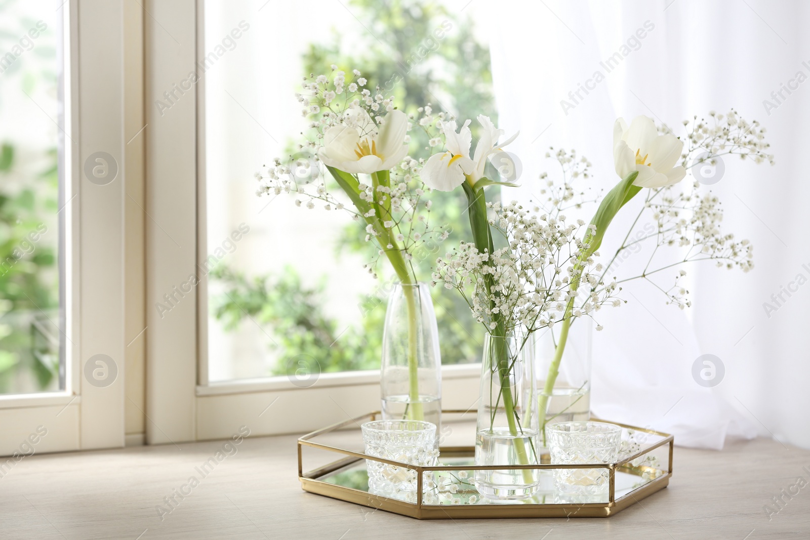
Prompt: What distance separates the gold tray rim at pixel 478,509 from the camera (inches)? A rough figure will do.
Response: I'd estimate 42 inches.

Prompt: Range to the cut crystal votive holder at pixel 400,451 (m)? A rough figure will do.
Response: About 1.11 metres from the camera.

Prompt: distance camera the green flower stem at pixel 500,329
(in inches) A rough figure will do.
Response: It's 43 inches away.

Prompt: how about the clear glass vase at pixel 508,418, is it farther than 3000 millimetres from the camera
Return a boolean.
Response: False

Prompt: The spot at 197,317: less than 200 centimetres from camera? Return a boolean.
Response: True

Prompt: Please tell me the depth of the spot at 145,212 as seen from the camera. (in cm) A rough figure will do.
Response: It's about 133 centimetres away.

